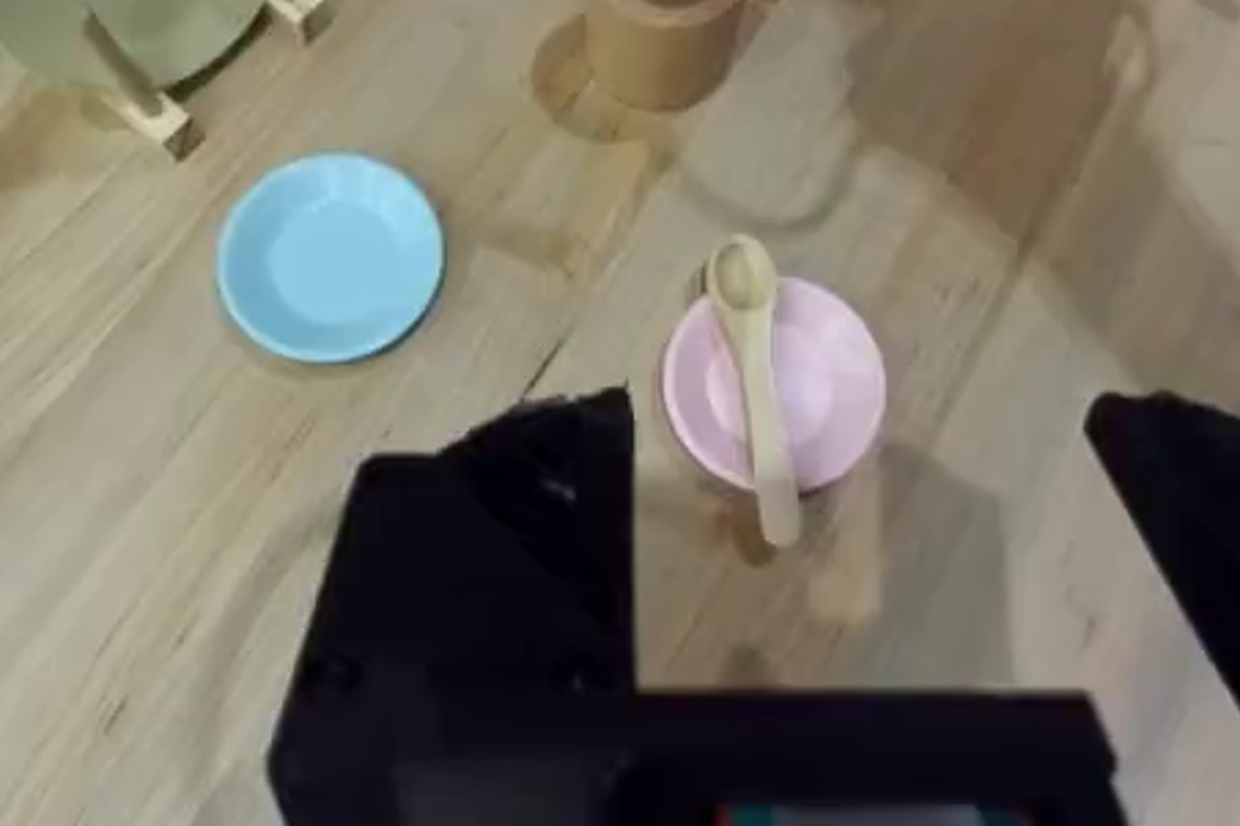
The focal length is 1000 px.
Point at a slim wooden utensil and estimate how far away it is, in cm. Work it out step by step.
Pixel: (739, 267)
Opposite edges: (736, 236), (768, 542)
Span in pixels = sqrt((768 - 736)^2 + (542 - 236)^2) = 308 px
True span: about 10.9 cm
Depth = focal length * true span / span in pixels = 1000 * 10.9 / 308 = 35.4 cm
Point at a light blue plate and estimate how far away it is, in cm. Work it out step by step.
Pixel: (330, 245)
Opposite edges: (218, 257), (443, 257)
Span in pixels = 443 - 218 = 225 px
True span: about 7.9 cm
Depth = focal length * true span / span in pixels = 1000 * 7.9 / 225 = 35.1 cm
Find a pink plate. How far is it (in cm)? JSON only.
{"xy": [829, 377], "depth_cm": 35.8}
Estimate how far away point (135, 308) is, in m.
0.357
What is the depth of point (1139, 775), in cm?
33.1
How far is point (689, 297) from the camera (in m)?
0.371
